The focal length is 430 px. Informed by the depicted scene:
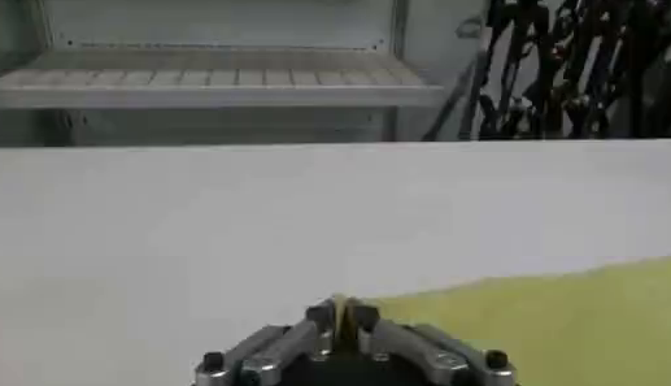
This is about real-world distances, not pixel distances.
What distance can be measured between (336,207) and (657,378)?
0.21 m

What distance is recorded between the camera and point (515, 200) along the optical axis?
1.148 feet

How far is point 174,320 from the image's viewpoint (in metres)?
0.21

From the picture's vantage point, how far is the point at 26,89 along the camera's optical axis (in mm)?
754

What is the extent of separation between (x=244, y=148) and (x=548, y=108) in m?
0.83

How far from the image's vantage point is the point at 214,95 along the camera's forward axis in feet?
2.65

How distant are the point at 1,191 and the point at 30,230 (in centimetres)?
7.5

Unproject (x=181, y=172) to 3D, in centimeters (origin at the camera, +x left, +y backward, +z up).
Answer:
(13.1, -35.8, 1.7)

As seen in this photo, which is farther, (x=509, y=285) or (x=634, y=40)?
(x=634, y=40)

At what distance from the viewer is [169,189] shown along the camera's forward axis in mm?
332

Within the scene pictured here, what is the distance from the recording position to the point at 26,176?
13.33 inches

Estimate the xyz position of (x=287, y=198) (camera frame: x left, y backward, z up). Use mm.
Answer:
(38, -332, -4)

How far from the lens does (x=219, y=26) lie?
1.11m

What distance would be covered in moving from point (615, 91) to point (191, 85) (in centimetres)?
120.4

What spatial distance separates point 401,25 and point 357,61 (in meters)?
0.17

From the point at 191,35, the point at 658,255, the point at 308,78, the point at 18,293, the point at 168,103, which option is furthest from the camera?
the point at 191,35

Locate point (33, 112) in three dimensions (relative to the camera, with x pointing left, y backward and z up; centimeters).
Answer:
(75.6, -103.6, 20.1)

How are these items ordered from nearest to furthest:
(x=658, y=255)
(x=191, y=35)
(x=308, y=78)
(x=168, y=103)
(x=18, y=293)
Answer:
(x=18, y=293) < (x=658, y=255) < (x=168, y=103) < (x=308, y=78) < (x=191, y=35)

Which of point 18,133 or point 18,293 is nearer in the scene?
point 18,293

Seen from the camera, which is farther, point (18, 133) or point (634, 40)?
point (634, 40)

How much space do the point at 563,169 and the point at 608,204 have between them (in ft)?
0.21

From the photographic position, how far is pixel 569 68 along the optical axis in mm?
1088

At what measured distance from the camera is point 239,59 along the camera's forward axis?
3.346 feet
